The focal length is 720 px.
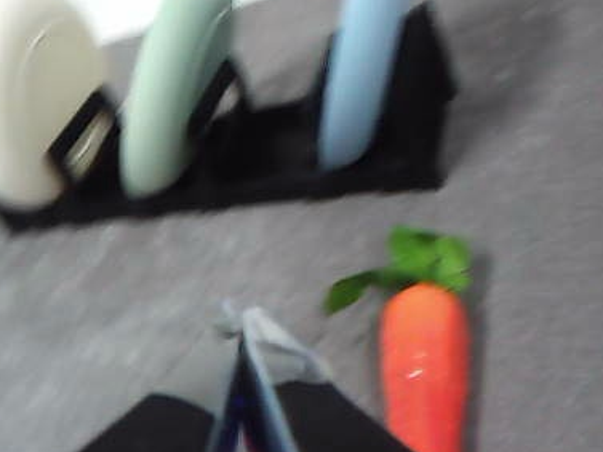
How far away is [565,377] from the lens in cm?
35.3

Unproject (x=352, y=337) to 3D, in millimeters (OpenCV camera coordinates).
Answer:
(29, 63, 417)

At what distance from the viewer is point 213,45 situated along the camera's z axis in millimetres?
516

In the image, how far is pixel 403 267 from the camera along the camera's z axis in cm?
39.7

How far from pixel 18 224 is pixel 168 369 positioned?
0.272 meters

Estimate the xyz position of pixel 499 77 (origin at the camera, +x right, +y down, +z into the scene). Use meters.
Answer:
(0.147, -0.111, 0.547)

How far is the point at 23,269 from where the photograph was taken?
601 mm

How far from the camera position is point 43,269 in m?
0.589

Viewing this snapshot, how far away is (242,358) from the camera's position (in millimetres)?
112

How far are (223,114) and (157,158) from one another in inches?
4.99

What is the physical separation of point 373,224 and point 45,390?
9.64 inches

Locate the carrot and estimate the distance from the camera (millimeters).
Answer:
[426,364], 347 millimeters

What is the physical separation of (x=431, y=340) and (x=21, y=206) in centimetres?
41.0

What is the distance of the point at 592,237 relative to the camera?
0.407 metres

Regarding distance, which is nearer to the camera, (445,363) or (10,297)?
(445,363)

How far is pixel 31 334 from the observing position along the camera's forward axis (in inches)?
20.83

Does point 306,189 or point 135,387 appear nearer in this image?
point 135,387

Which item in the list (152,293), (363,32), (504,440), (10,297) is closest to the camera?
(504,440)
